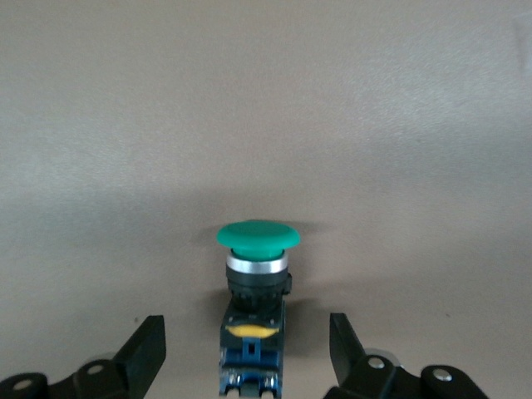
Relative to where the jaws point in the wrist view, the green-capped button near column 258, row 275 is 3.1 cm up.
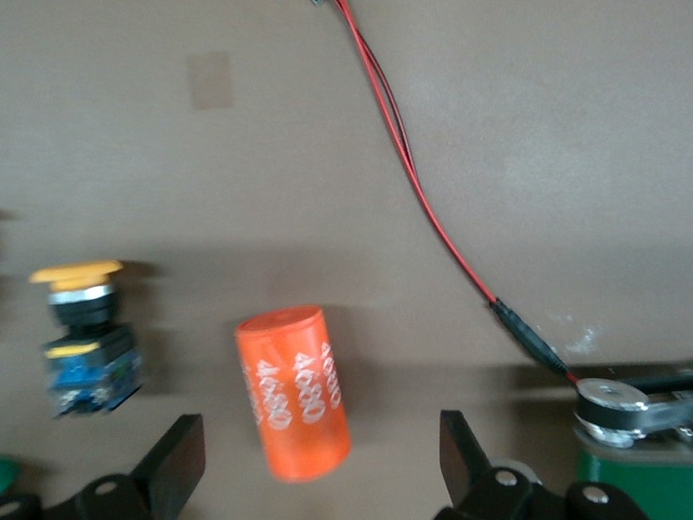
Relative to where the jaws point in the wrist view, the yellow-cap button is 2.0 cm up.
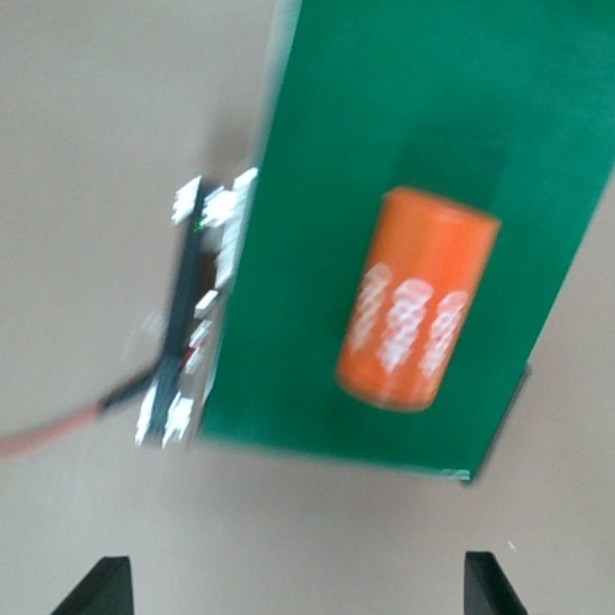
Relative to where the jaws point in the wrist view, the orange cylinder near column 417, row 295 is 8.0 cm up.
